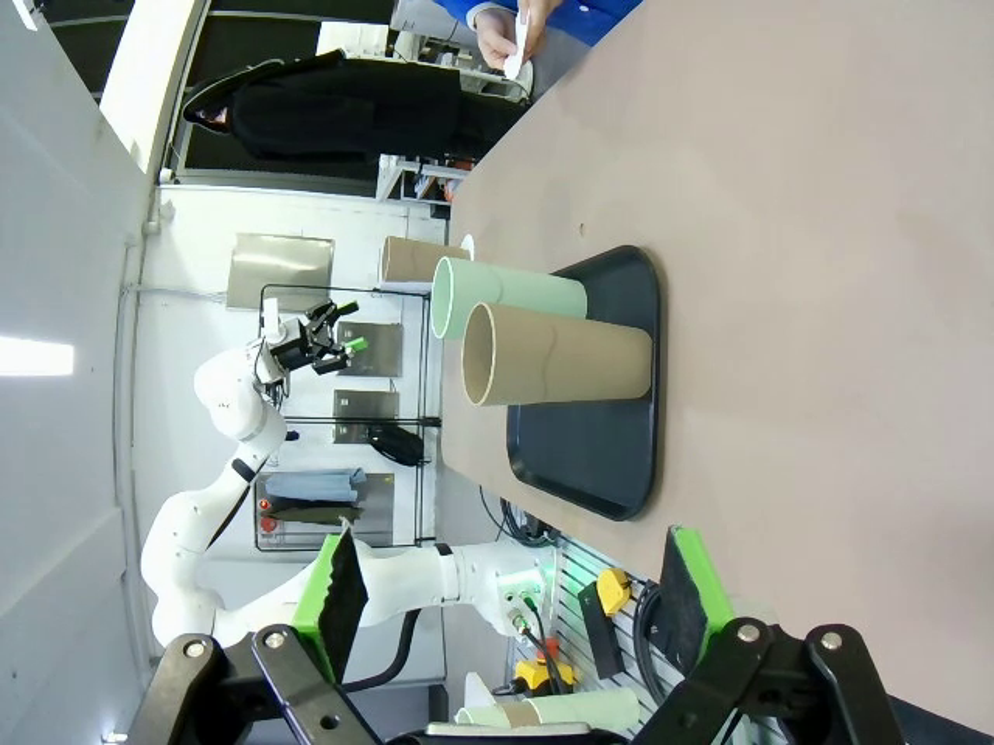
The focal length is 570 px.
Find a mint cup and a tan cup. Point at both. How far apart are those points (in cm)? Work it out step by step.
Mint cup: pixel (463, 283), depth ≈ 54.5 cm
Tan cup: pixel (522, 356), depth ≈ 43.1 cm
Offset across the image ≈ 9.5 cm
Depth offset = 54.5 - 43.1 = 11.4 cm
Distance = √(offset across the image² + depth offset²) = √(9.5² + 11.4²) = 14.8 cm
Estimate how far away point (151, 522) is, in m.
3.706
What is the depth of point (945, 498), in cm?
23.0
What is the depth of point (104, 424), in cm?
319.4
